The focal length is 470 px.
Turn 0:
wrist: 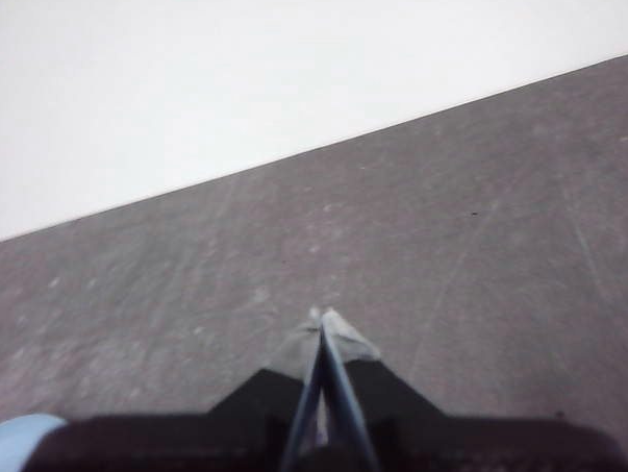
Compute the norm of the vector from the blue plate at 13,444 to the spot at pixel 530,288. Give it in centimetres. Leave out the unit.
50.1
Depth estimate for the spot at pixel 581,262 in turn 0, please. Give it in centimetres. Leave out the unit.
41.3
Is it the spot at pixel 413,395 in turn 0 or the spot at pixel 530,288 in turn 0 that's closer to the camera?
spot at pixel 413,395 in turn 0
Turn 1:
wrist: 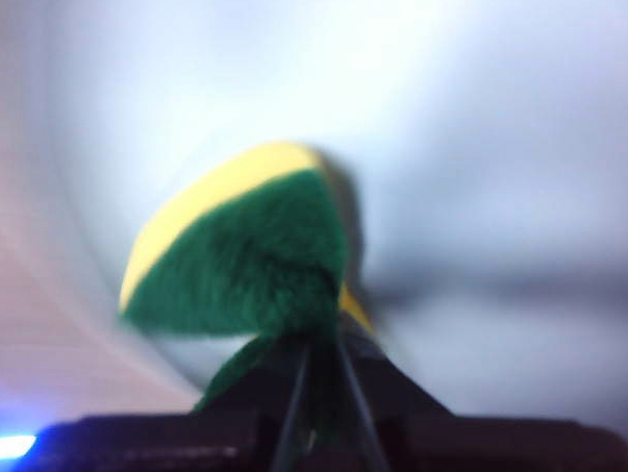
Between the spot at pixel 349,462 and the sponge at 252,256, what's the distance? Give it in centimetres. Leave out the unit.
9.4
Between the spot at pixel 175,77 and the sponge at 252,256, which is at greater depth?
spot at pixel 175,77
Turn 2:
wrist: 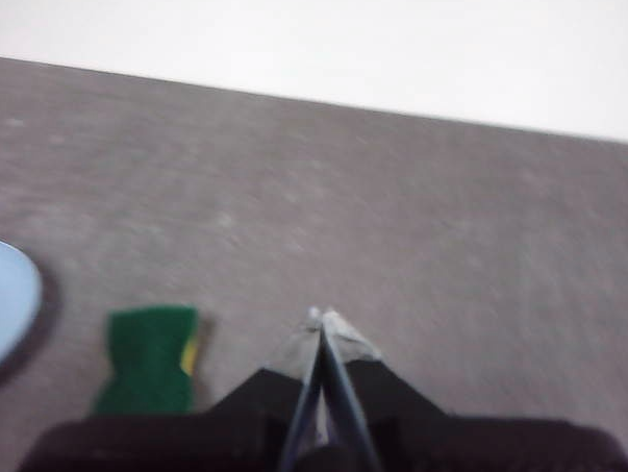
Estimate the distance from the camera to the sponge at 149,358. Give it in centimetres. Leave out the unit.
35.6
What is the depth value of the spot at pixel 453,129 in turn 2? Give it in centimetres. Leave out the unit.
73.7
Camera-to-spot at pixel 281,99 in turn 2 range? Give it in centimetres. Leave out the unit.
77.7
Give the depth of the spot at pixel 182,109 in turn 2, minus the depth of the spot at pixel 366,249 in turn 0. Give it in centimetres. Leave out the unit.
19.4
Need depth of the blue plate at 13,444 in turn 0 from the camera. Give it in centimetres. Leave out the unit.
45.2
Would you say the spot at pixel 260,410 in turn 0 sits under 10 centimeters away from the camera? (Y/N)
Y
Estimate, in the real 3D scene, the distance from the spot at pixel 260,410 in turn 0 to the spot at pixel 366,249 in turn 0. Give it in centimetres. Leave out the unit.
45.2
